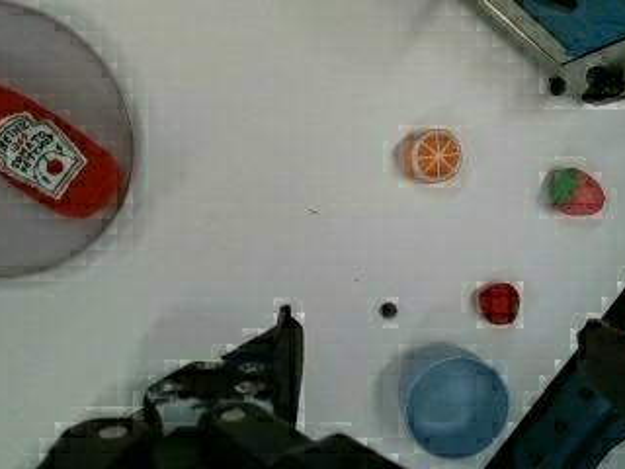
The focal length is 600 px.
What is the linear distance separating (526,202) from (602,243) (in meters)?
0.076

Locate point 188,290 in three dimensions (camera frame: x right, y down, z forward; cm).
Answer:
(-10.4, 4.7, 50.8)

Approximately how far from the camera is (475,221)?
545mm

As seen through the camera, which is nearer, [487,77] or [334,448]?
[334,448]

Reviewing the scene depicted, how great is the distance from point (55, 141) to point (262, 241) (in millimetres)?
177

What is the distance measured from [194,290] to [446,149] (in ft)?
0.804

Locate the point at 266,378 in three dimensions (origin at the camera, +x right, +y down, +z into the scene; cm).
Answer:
(-0.9, 2.8, 12.0)

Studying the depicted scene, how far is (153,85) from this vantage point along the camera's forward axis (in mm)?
481

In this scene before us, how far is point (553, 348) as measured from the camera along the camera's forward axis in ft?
1.781

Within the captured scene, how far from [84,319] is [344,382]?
0.227m

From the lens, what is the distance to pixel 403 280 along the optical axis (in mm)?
544

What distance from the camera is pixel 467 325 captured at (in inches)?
21.24

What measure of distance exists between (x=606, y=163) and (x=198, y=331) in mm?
391

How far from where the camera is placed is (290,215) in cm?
51.7

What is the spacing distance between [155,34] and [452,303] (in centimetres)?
33.9

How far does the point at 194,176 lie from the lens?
0.497 metres

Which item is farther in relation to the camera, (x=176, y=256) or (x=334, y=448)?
(x=176, y=256)

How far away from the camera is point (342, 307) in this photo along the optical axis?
1.775ft

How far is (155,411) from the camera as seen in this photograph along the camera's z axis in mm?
109

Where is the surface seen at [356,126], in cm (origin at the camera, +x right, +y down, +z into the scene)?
(3.8, -9.5, 52.4)
